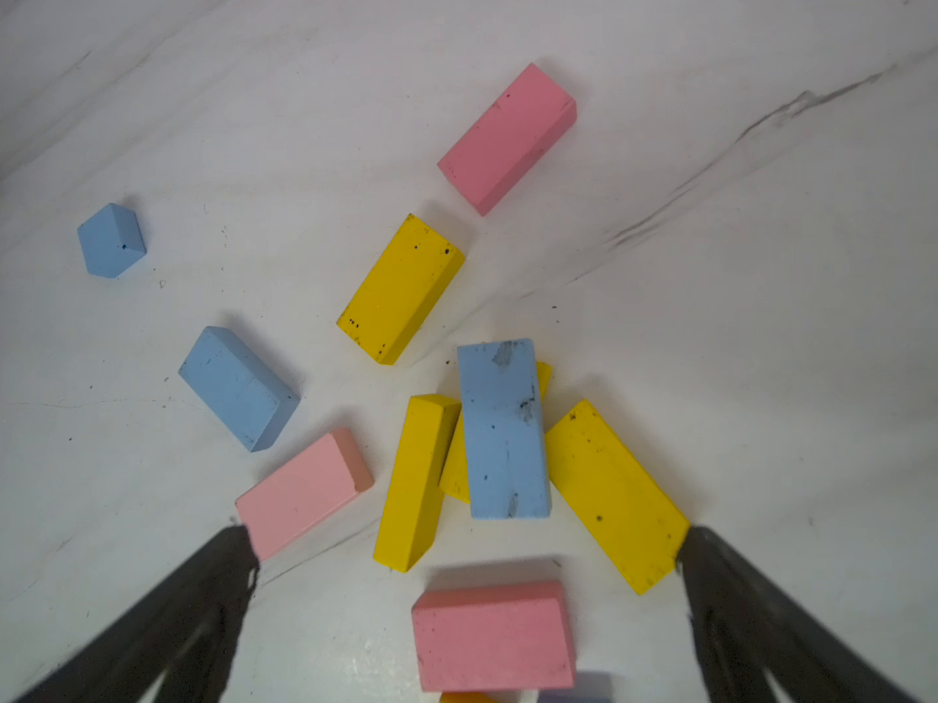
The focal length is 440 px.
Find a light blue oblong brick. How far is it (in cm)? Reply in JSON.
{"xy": [502, 426], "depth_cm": 16.4}
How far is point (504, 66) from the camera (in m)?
0.219
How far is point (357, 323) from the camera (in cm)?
20.4
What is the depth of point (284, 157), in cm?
24.8
